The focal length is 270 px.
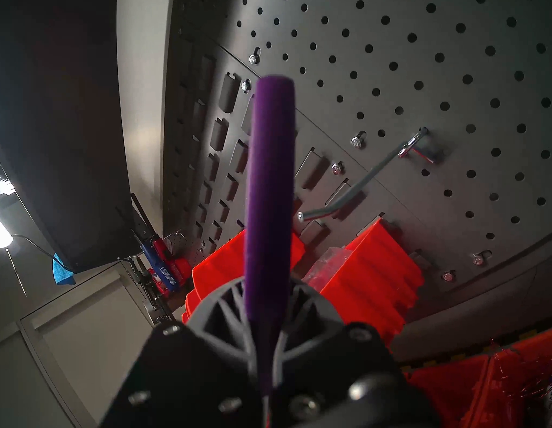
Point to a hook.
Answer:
[353, 192]

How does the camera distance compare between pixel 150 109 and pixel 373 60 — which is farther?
pixel 150 109

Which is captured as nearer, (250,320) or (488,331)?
(250,320)

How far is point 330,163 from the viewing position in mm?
281

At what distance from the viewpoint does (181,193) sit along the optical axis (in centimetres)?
58.5

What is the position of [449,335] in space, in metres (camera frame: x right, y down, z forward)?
(0.197, 0.137, 0.275)

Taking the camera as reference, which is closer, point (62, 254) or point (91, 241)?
point (62, 254)

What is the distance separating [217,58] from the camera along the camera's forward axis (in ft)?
1.046

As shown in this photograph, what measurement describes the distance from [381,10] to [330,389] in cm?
24.1

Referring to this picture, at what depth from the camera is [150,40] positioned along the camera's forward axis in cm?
40.6

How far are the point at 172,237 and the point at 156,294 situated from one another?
171 mm

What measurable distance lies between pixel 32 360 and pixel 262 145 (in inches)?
114.54

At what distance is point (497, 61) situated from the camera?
0.145 meters

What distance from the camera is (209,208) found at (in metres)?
0.525

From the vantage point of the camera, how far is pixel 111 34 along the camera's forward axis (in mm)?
442

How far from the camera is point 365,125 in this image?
0.770 feet

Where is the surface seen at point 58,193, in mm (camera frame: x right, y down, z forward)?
(-583, -53, 621)
